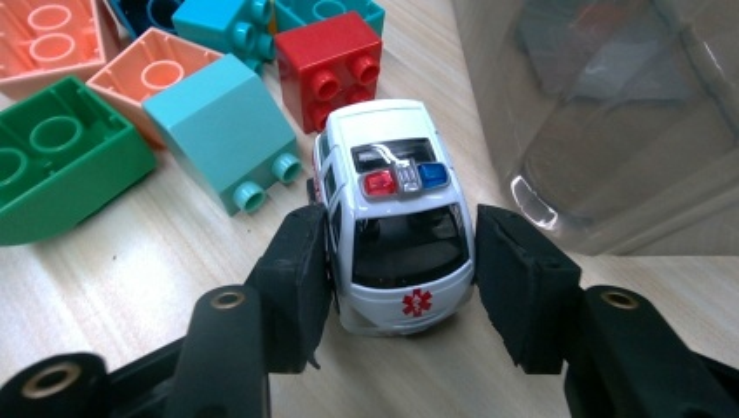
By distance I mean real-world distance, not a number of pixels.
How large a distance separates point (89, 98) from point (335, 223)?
3.62 inches

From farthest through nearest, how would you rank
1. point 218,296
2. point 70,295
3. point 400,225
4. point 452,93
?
point 452,93 → point 70,295 → point 400,225 → point 218,296

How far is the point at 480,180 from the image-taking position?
0.14 m

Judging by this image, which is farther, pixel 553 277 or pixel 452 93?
pixel 452 93

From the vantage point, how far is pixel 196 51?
0.13 meters

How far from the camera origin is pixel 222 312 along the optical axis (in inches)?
2.34

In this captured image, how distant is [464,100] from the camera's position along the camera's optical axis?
6.32 inches

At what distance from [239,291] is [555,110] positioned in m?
0.09

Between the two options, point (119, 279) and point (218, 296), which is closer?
point (218, 296)

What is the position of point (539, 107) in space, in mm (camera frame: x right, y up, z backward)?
(48, 29, -107)

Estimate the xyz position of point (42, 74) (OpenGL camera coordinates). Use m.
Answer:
(-0.104, 0.043, -0.119)

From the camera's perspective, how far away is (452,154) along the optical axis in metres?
0.15

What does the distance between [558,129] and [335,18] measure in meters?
0.08

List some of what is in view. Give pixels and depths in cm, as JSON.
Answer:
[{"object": "toy ambulance", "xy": [396, 213], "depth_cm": 8.0}, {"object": "table", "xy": [105, 279], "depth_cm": 11.3}]

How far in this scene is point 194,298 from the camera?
11.3 centimetres

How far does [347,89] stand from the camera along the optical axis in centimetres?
13.6

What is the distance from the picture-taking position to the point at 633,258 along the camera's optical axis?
0.13 meters

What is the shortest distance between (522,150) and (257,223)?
89mm
